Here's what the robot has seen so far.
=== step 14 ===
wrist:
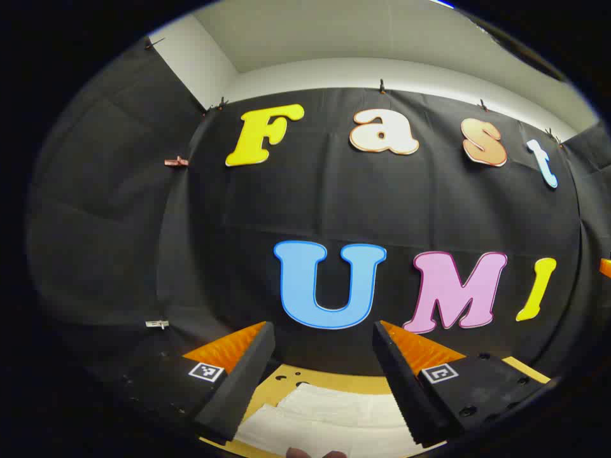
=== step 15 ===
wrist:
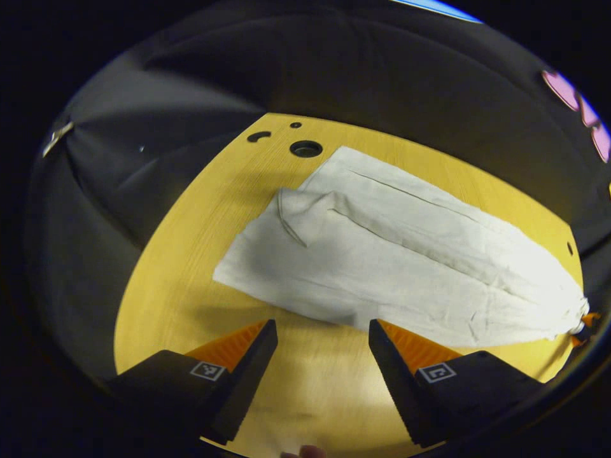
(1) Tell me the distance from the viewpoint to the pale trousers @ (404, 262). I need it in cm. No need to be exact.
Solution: about 20 cm
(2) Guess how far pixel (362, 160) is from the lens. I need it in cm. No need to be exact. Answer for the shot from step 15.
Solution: about 31 cm
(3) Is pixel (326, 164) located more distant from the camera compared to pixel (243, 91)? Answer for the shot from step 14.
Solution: no
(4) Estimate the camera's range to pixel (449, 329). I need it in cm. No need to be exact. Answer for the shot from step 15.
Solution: about 16 cm
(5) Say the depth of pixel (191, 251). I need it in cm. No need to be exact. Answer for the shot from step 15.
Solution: about 22 cm
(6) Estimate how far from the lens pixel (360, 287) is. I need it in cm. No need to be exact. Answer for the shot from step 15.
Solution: about 19 cm
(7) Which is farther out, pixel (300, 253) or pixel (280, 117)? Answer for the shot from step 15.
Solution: pixel (280, 117)
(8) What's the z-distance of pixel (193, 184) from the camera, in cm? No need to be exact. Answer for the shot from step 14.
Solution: about 73 cm
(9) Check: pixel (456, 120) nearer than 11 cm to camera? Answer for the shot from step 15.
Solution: no
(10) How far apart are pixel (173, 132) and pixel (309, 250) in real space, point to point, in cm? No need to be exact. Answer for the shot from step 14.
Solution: about 89 cm
